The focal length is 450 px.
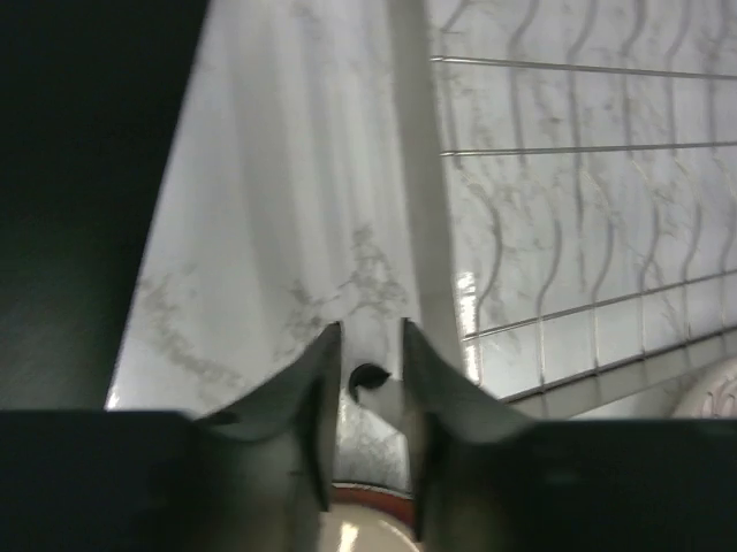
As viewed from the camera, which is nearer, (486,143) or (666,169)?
(486,143)

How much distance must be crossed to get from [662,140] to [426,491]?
34.6 cm

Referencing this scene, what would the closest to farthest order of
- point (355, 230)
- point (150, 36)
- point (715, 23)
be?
point (150, 36) < point (355, 230) < point (715, 23)

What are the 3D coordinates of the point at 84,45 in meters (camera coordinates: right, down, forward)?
(-0.114, -0.091, 0.174)

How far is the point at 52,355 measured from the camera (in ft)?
0.581

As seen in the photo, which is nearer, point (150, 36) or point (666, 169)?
point (150, 36)

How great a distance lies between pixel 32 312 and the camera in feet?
0.568

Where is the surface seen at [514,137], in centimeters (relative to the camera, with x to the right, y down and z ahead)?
(8.3, -8.4, 26.9)

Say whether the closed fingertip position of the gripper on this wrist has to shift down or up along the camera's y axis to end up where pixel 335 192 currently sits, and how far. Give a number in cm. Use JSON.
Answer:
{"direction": "up", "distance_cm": 6.1}

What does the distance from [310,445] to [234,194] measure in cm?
15.0

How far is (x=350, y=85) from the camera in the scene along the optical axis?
0.225 meters

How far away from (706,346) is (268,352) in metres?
0.348

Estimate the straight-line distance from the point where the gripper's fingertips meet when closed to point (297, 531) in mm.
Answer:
79

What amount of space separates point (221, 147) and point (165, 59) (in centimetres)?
4.1

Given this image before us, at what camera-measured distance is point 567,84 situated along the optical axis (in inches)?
11.20

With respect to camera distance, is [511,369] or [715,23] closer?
[511,369]

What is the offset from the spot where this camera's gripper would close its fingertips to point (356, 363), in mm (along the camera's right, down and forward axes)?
(-8, 26, 85)

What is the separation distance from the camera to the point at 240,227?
0.207 m

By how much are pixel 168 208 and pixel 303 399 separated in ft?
0.470

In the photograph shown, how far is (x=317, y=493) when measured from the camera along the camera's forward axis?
3.60 inches

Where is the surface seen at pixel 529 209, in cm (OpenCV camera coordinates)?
(9.5, -4.2, 27.7)

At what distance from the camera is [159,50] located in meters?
0.186

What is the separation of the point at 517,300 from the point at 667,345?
15.2 cm

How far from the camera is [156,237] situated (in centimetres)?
19.3

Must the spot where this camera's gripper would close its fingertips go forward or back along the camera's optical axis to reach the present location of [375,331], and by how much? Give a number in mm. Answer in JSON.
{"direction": "forward", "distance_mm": 88}

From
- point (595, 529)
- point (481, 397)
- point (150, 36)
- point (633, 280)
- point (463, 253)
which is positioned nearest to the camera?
point (595, 529)

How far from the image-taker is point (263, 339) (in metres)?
0.214
